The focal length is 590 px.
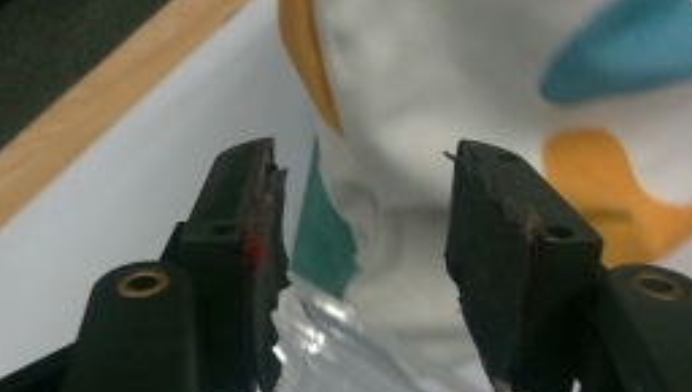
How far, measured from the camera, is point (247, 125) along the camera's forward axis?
35.3 cm

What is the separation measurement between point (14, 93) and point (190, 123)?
1.250 m

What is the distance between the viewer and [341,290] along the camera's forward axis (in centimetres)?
26.7

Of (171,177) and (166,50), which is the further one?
(166,50)

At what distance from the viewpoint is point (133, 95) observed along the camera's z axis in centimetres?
41.1

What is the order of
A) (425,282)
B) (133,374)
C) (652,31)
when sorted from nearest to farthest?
(133,374)
(652,31)
(425,282)

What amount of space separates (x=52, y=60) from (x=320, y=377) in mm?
1424

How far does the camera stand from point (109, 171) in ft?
1.153

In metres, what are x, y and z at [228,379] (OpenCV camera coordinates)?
(-0.016, 0.025, 0.080)

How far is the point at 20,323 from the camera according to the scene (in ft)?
0.995

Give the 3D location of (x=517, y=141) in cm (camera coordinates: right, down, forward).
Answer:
(6.1, -1.9, 21.2)

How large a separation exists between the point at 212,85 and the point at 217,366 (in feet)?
1.053

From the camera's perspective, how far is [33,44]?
146.6cm

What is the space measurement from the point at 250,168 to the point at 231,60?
0.312 metres

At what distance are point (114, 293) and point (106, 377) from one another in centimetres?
1.5

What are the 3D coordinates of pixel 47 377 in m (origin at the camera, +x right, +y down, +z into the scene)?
(-0.034, 0.021, 0.066)

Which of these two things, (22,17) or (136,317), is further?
(22,17)

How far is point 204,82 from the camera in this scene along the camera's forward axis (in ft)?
1.247

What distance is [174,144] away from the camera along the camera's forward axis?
0.355m

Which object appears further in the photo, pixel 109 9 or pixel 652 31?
pixel 109 9

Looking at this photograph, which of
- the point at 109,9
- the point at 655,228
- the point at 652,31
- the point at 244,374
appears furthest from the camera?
the point at 109,9

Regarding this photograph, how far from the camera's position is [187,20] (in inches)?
17.65

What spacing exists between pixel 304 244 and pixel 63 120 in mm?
235
